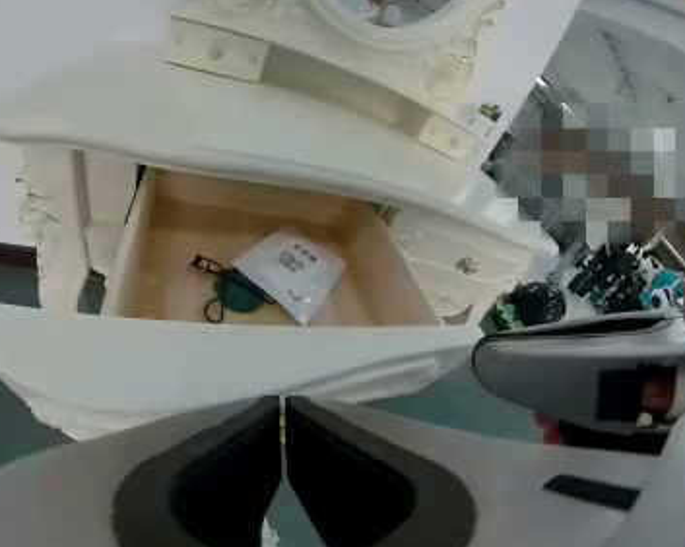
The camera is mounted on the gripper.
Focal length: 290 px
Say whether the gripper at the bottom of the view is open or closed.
Closed, or very nearly so.
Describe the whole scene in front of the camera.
A cream-white dressing table with carved trim and an oval mirror stands with its wide drawer pulled open. Inside the drawer are a white packet with dark printing and a dark green item with a black cord. Gripper parts show along the bottom and right, and part of the background is pixelated.
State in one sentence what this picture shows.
A robotic or hand-held gripper is in front of an ornate white dressing table whose open drawer holds a packet and a dark corded item.
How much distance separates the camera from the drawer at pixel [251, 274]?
12.3 inches
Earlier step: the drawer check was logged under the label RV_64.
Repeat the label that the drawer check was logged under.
The drawer check was logged under RV_64.
